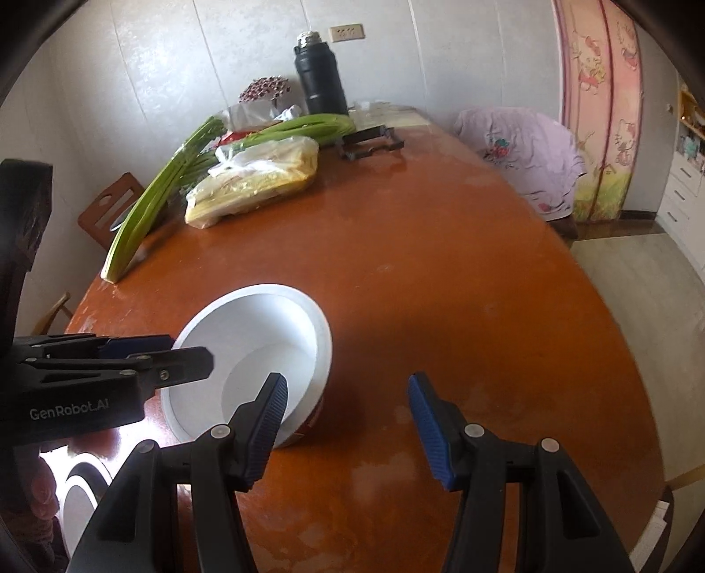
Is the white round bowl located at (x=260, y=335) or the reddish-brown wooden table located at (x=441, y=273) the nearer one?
The white round bowl

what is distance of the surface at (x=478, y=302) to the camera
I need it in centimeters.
About 18.8 centimeters

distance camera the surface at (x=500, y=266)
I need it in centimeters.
About 20.5 centimeters

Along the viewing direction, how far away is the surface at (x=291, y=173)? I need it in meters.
About 0.329 meters

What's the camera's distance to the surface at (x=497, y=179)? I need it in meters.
About 0.304 meters

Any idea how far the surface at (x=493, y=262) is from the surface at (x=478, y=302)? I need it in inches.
About 2.0 inches

